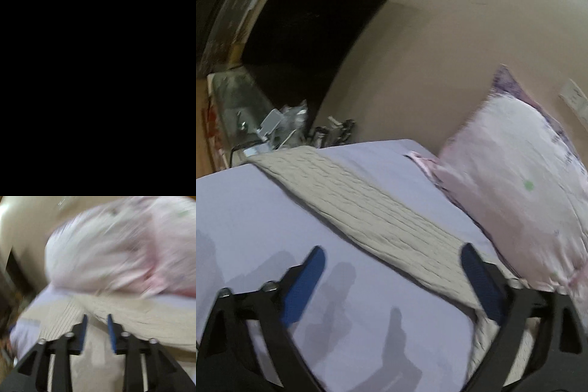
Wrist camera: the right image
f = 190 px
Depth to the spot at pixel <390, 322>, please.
5.3 inches.
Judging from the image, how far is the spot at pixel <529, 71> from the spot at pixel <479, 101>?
7.7 inches.
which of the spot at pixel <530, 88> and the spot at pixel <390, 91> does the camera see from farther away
The spot at pixel <390, 91>.
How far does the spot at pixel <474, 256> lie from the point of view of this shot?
3.5 inches.
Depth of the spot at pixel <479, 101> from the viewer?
17.0 inches.
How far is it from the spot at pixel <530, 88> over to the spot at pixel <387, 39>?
18.8 inches.
